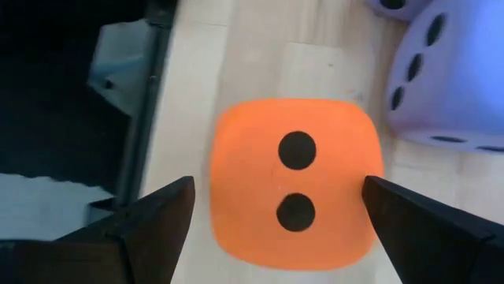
> To reach the purple die located at <443, 95>, which way would the orange die located at <294, 211> need to slide across the image, right or left?
right
> gripper goes 2 centimeters forward, fingertips short of the purple die located at <443, 95>? (Y/N)
Y
> For the orange die located at <294, 211> to reach the purple die located at <443, 95>, which vertical direction in the image does it need to move?
up
